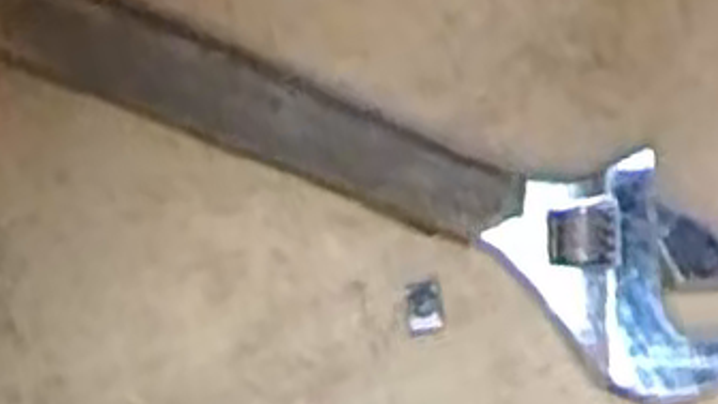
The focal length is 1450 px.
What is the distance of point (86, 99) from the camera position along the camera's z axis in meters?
0.497

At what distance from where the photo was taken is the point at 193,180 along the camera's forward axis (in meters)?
0.492

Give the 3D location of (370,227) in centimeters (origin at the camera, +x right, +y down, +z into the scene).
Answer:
(0.4, 0.8, 47.8)

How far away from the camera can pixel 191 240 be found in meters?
0.485

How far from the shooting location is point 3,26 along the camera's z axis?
1.604ft

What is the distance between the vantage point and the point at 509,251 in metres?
0.464

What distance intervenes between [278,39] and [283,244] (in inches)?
2.84

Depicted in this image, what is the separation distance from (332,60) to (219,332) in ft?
0.326

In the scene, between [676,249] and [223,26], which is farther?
[223,26]

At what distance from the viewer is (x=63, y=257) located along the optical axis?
0.486 metres

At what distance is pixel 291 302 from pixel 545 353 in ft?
0.276

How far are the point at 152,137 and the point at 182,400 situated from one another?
9.1cm

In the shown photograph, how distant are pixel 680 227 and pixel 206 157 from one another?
0.527 ft

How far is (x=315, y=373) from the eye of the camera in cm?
46.6

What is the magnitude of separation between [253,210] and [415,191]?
2.21 inches

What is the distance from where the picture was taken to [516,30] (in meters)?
0.497

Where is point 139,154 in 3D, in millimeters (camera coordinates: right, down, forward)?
(-74, -16, 494)

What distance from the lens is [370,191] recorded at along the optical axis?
1.562 ft

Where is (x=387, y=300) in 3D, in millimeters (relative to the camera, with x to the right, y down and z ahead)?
(9, 32, 471)
